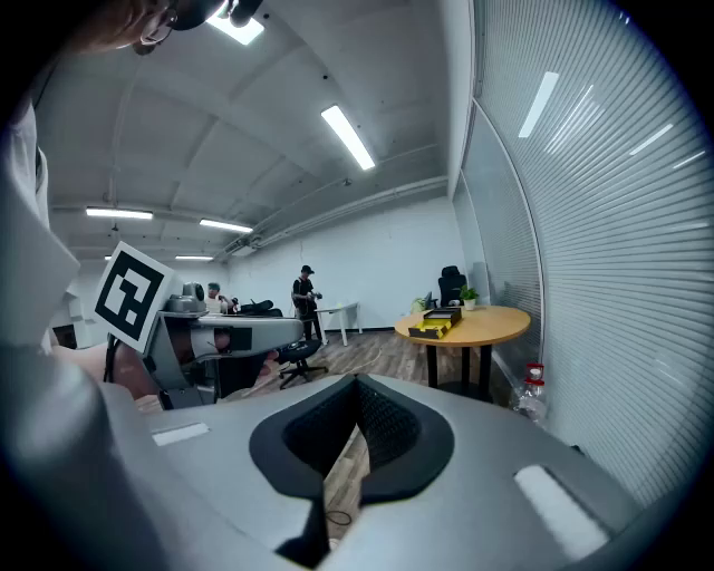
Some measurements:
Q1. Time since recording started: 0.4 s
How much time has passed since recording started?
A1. 0.4 seconds have passed since recording started.

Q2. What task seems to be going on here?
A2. Someone seems to be holding or testing a hand-held gripper in an office, but no object is being grasped.

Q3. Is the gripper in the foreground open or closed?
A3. Partly open

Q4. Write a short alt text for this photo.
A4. A fisheye view from a gripper in a white-walled office with a round wooden table and people in the background.

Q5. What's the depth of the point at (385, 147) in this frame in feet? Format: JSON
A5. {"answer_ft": 8.9}

